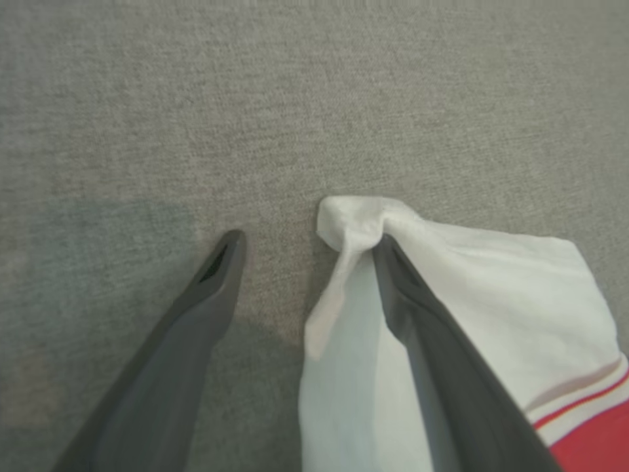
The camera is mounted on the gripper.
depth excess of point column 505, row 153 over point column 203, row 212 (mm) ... 48
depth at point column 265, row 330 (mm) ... 93
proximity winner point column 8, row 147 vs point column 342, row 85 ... point column 8, row 147
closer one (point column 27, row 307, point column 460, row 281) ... point column 27, row 307
